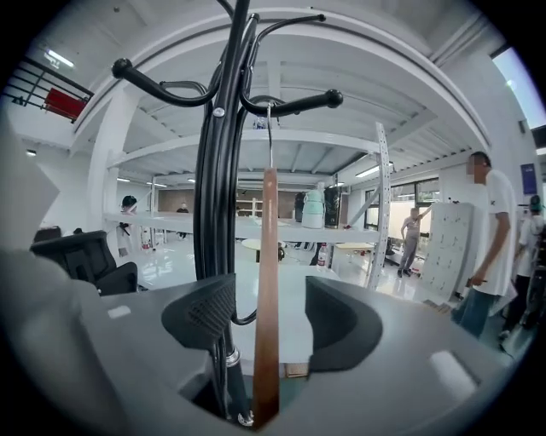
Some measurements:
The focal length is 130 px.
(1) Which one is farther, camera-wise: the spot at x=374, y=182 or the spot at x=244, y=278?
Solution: the spot at x=374, y=182
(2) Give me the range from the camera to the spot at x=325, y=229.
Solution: about 51.8 centimetres
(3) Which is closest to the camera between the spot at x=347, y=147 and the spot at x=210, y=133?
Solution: the spot at x=210, y=133
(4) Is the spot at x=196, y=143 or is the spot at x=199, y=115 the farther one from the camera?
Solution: the spot at x=199, y=115
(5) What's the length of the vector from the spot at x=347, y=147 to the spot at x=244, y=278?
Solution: about 103.9 centimetres
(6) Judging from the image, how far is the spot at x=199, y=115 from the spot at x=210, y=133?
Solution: about 219.1 centimetres
